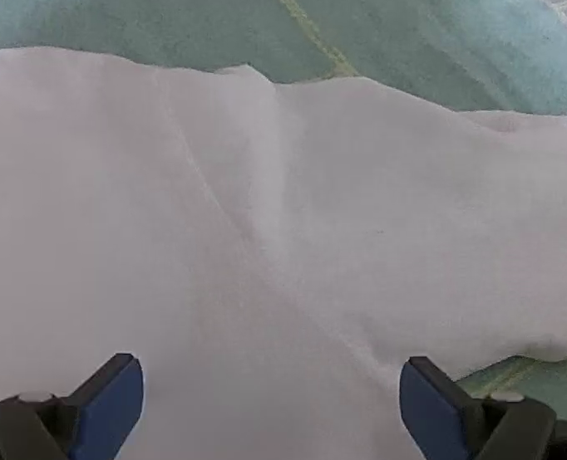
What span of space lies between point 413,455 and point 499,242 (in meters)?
0.10

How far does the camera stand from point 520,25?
0.34 meters

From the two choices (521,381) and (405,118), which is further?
(405,118)

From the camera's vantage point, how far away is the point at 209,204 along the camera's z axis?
0.690 feet

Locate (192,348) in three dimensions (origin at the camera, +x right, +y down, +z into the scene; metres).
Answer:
(-0.027, 0.036, 0.183)

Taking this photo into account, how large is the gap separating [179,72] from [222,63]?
28 millimetres

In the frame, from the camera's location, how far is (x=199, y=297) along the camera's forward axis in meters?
0.19

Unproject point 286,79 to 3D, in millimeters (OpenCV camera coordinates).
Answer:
(1, -66, 266)

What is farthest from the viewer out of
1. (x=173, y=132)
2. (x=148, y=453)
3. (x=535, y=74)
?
(x=535, y=74)

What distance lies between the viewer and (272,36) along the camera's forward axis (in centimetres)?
28.0

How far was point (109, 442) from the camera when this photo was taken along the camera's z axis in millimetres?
111

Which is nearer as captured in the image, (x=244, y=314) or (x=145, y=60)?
(x=244, y=314)

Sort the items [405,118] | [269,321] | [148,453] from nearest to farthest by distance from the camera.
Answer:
[148,453]
[269,321]
[405,118]

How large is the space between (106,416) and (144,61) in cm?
17.9

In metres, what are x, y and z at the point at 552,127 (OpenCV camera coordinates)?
(0.137, -0.052, 0.291)

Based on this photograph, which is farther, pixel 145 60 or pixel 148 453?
pixel 145 60

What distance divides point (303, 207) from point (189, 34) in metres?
0.11

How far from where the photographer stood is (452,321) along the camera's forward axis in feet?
0.69

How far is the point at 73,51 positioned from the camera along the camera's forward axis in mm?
234

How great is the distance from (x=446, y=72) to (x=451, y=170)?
0.07 m

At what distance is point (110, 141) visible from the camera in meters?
0.21

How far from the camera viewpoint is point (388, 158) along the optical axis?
245 mm

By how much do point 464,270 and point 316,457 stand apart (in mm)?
93
